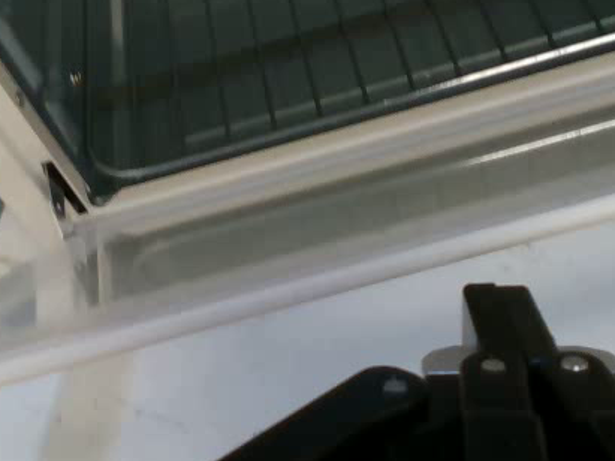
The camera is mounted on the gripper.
Prompt: Which sits closer to the camera, pixel (186, 0) or pixel (427, 295), in this frame?
A. pixel (427, 295) B. pixel (186, 0)
Response: A

Prompt: What is the distance between the camera and pixel (72, 440)?
A. 7.7 inches B. 16.5 inches C. 3.6 inches
Response: B

Prompt: Is pixel (353, 95) at less than 40 inches from the camera?
A. Yes B. No
Response: A

